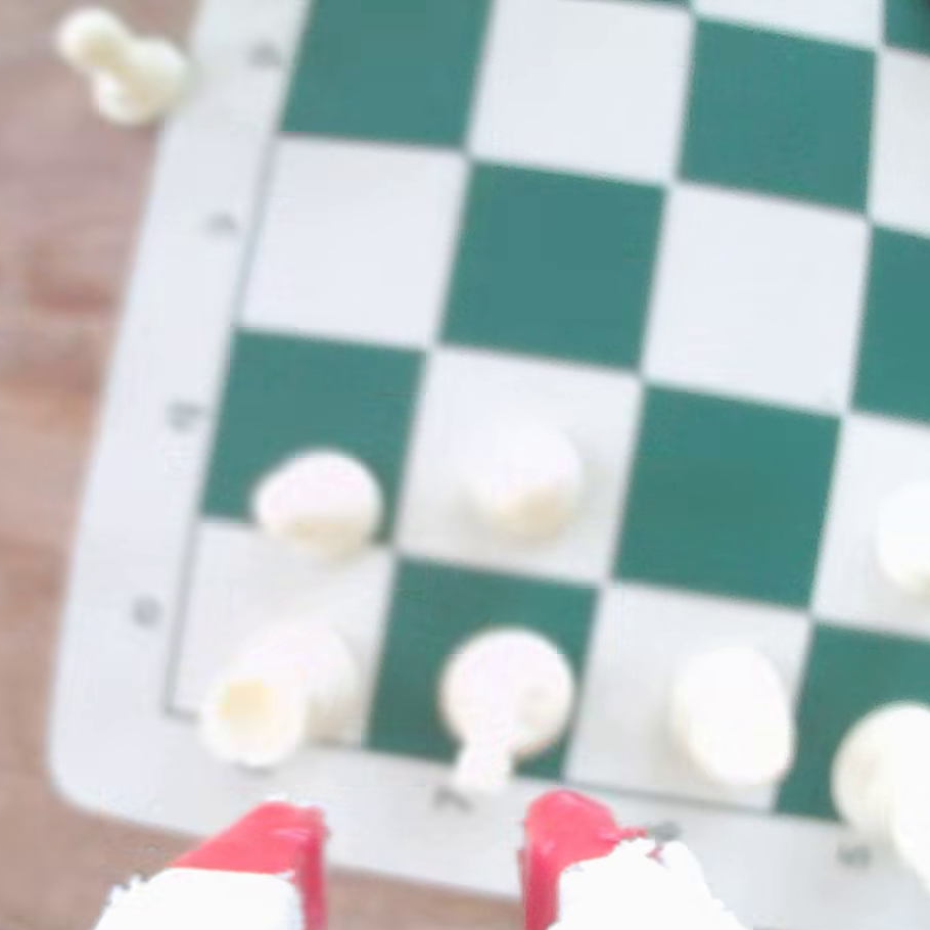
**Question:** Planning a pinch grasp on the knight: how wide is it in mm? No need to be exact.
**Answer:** about 22mm

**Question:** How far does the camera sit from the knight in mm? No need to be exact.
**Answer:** about 211mm

